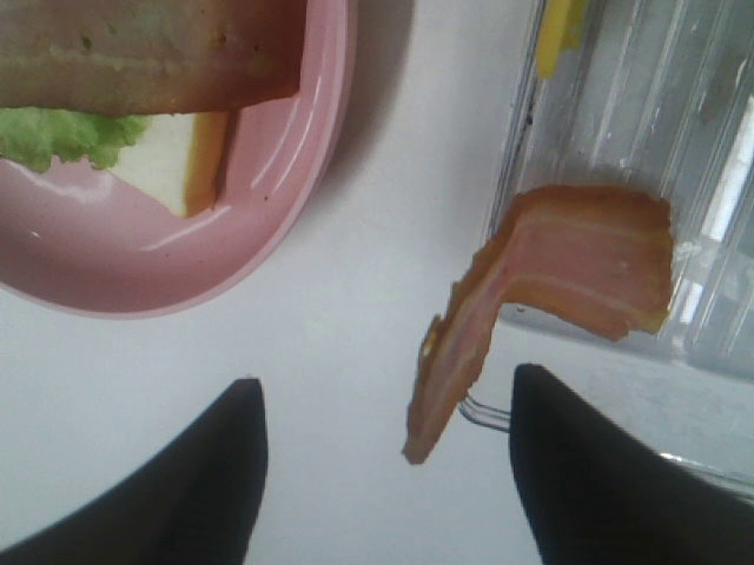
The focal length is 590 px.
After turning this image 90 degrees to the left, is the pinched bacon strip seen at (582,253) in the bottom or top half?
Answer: Top.
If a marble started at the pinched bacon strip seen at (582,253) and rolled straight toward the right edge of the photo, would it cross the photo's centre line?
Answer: No.
